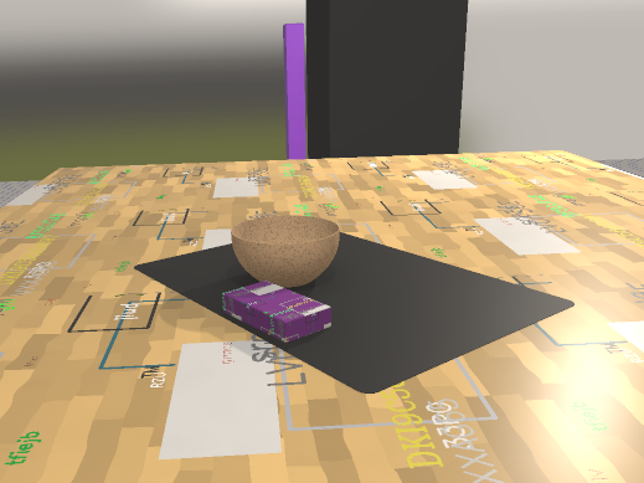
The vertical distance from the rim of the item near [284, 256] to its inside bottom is 49 mm.
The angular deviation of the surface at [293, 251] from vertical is 4 degrees.
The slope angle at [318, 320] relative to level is 90 degrees.
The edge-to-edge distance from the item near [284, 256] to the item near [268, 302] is 14 mm.
